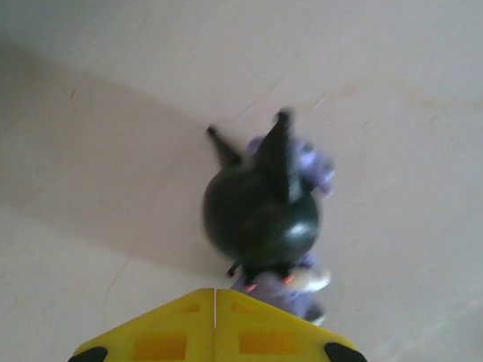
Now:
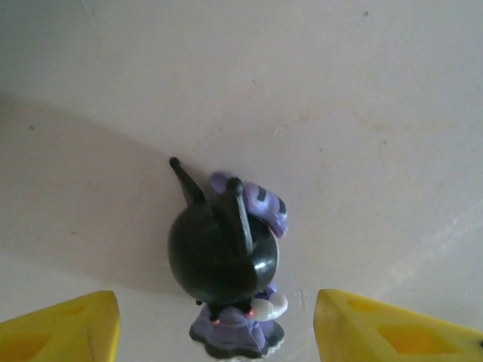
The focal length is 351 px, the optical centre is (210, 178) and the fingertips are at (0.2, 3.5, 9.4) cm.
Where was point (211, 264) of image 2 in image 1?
[248, 218]
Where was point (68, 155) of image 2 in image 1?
[105, 121]
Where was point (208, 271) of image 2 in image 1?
[246, 225]
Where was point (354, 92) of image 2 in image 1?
[402, 66]
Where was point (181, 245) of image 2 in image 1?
[216, 202]
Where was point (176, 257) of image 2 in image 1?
[210, 217]
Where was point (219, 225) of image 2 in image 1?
[258, 176]
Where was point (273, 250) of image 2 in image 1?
[315, 212]
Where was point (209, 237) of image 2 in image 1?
[247, 191]
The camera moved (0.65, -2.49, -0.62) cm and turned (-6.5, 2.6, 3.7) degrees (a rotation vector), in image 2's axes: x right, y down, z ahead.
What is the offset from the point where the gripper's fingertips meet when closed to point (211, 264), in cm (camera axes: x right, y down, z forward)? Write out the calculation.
In image 1: (248, 218)
Lens distortion: small
With the camera's turn undone = (248, 218) rotated by (6.5, -2.6, -3.7) degrees = (233, 176)
Disparity in y = 176 - 264 = -88 px
Pixels from centre = 176 - 178 = -2 px
Depth = (focal length × move down - pixels from centre × move ahead) / disparity = (351 × (-2.49) - (-2) × (-0.62)) / (-88) = (-873.99 - 1.24) / (-88) = -875.23 / (-88) = 9.9 cm
Right of the camera = (x - centre x) × depth / focal length = (211 - 210) × 9.9 / 351 = 0.0 cm
Down from the camera = (y - centre y) × depth / focal length = (264 - 178) × 9.9 / 351 = 2.4 cm
From the fingertips = (right, down, depth) - fingertips = (0.0, 2.4, 9.9) - (0.2, 3.5, 9.4) = (-0.2, -1.1, 0.5) cm
Between the fingers? maybe
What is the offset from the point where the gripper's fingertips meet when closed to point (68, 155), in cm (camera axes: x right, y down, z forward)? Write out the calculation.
In image 1: (105, 121)
Lens distortion: small
With the camera's turn undone = (105, 121) rotated by (6.5, -2.6, -3.7) degrees = (80, 86)
Disparity in y = 86 - 155 = -69 px
Pixels from centre = 86 - 178 = -92 px
Depth = (focal length × move down - pixels from centre × move ahead) / disparity = (351 × (-2.49) - (-92) × (-0.62)) / (-69) = (-873.99 - 57.04) / (-69) = -931.03 / (-69) = 13.5 cm
Right of the camera = (x - centre x) × depth / focal length = (68 - 210) × 13.5 / 351 = -5.5 cm
Down from the camera = (y - centre y) × depth / focal length = (155 - 178) × 13.5 / 351 = -0.9 cm
From the fingertips = (right, down, depth) - fingertips = (-5.5, -0.9, 13.5) - (0.2, 3.5, 9.4) = (-5.7, -4.4, 4.1) cm
Between the fingers? no
